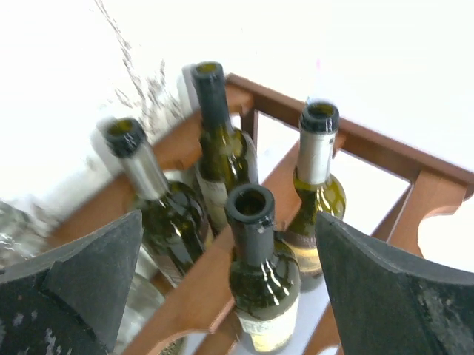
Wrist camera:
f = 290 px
(1) Which sideways direction is toward the dark green wine bottle @ (264, 277) for the gripper, left or right?
Solution: right
(2) Should the gripper move to the right or to the left in order to pull away from the wine rack @ (200, 306)?
Solution: right
